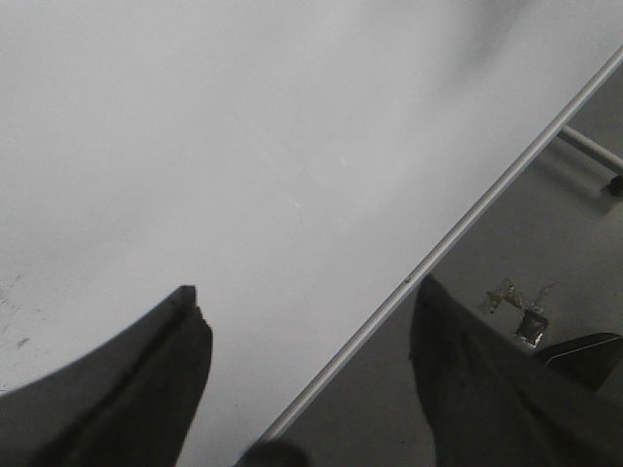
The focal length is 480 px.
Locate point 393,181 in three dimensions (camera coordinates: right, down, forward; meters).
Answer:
(0.068, -0.025, 0.396)

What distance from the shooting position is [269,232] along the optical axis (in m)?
0.347

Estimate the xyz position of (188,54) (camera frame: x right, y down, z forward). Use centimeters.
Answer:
(-7.2, -9.1, 27.8)

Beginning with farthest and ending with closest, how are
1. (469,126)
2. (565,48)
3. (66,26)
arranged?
(565,48) → (469,126) → (66,26)

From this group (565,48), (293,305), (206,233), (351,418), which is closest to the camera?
(206,233)

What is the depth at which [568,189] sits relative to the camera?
1203 mm

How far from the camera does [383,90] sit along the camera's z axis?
1.176 ft

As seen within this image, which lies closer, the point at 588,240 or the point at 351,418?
the point at 351,418

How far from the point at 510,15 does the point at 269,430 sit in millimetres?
406

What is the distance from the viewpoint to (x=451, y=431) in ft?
0.316

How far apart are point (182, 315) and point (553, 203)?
126.1cm

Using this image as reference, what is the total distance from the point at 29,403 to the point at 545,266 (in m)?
1.226

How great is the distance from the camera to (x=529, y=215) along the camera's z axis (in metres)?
1.191

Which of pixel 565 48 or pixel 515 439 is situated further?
pixel 565 48

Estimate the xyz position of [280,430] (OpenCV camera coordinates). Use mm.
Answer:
(-27, 190, 417)

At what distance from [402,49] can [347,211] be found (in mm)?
129

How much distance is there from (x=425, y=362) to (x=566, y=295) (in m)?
1.150

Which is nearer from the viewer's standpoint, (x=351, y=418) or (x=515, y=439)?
(x=515, y=439)

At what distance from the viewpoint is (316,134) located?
0.342 m

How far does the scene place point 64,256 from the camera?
277mm

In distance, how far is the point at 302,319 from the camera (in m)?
0.392

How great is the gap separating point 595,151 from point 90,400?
51.29 inches

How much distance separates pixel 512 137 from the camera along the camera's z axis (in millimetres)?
459
